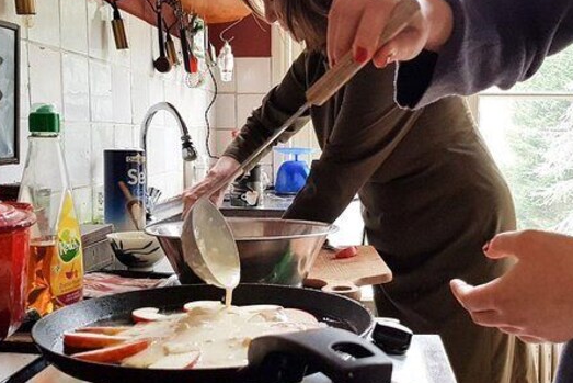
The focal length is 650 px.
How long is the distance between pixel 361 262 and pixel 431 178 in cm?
28

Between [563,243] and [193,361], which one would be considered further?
[193,361]

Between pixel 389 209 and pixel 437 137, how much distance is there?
198 mm

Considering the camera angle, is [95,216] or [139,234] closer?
[139,234]

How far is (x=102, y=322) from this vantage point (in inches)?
31.7

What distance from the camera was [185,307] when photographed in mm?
801

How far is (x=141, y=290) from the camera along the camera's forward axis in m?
0.86

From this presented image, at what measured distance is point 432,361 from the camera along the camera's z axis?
2.21 ft

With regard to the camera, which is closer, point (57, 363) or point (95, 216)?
point (57, 363)

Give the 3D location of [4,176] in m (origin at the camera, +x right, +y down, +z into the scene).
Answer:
(-0.47, -0.03, 1.15)

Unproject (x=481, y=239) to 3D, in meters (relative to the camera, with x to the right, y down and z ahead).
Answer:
(0.44, 0.11, 1.42)

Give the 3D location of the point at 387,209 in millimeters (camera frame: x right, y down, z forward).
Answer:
(231, 40, 1468)

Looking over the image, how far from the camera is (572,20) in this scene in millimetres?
744

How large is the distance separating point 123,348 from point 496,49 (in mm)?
527

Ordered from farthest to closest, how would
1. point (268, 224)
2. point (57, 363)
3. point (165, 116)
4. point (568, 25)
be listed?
point (165, 116) > point (268, 224) > point (568, 25) > point (57, 363)

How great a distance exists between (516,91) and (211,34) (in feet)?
4.30

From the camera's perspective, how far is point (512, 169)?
2673 mm

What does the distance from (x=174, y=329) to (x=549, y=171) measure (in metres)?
2.29

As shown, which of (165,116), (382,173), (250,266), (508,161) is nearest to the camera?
(250,266)

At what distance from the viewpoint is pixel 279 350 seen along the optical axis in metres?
0.50

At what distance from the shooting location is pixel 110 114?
1.63 m

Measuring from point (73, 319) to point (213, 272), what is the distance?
18cm

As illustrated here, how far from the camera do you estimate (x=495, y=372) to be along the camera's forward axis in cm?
142
